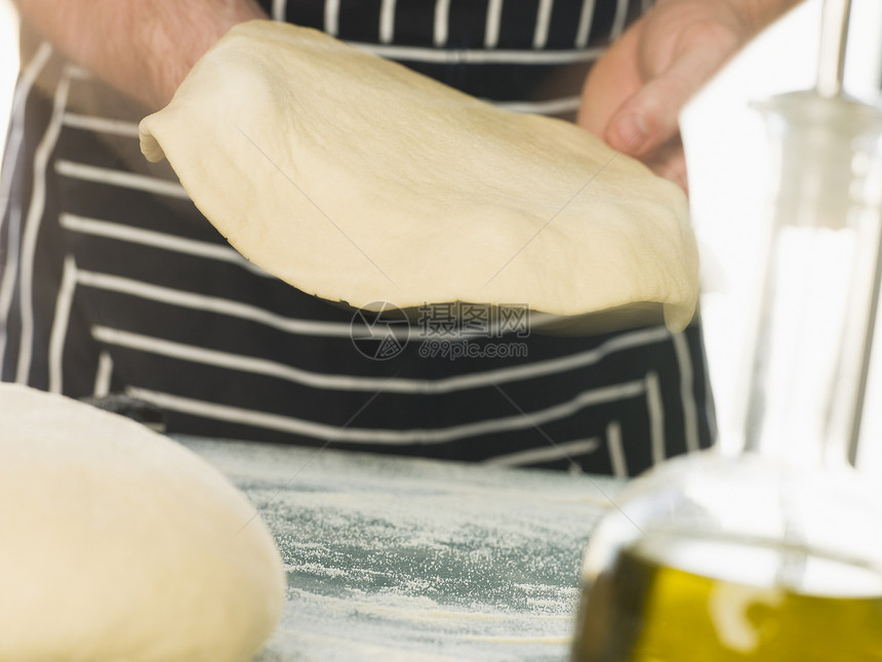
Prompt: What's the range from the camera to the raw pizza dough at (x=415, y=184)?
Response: roughly 77.8 cm

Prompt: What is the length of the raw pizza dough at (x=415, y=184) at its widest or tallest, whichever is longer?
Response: roughly 34.0 cm

